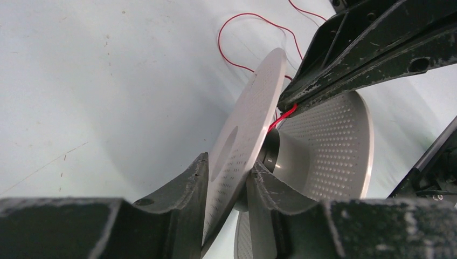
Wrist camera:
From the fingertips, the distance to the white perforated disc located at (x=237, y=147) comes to 1.3 centimetres.
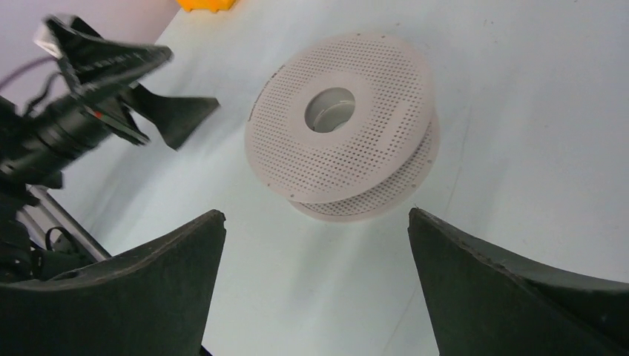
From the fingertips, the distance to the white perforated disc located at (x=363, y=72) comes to 21.4 centimetres.
